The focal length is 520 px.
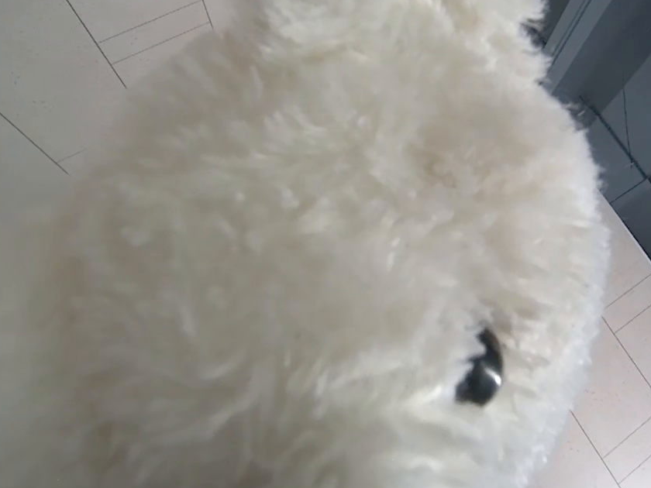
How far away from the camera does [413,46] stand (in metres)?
0.082

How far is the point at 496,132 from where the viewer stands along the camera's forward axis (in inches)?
3.21

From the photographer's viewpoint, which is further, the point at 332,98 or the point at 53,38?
the point at 53,38

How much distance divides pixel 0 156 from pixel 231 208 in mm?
755

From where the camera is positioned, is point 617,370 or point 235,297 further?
point 617,370

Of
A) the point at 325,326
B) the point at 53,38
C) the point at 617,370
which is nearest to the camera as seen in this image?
the point at 325,326

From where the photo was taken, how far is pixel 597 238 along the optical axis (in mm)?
90

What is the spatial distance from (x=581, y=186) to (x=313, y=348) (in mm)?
55

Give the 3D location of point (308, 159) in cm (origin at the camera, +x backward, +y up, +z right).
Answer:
(-7.8, 1.2, -0.2)

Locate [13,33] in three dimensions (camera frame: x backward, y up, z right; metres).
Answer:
(-0.581, 0.208, -0.318)

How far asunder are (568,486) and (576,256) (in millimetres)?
784

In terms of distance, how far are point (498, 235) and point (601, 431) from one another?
816 mm

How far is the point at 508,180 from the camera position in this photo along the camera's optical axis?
0.081 metres

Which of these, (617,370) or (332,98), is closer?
(332,98)

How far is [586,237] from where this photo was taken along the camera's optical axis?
0.088 m

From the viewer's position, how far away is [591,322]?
93 mm

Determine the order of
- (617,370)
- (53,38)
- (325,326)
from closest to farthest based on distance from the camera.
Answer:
(325,326), (53,38), (617,370)

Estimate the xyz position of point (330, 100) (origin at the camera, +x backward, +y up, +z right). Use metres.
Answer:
(-0.080, 0.021, 0.001)

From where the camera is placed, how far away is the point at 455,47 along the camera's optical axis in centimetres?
8.3

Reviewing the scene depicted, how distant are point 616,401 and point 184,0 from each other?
0.803 meters

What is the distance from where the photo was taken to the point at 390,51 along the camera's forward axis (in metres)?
0.082

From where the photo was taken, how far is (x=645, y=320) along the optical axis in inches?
31.10
